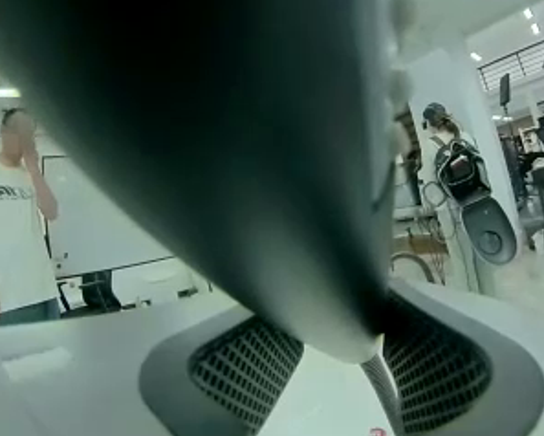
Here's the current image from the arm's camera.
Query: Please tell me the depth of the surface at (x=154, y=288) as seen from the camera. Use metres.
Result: around 3.919 m
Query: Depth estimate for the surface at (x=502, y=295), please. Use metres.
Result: around 1.723 m
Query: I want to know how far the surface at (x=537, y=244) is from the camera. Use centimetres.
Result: around 197.9 cm
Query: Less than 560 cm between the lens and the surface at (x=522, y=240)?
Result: yes
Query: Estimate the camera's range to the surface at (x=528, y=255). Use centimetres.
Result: around 209.3 cm
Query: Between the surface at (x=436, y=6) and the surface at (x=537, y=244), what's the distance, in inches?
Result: around 112.0 in
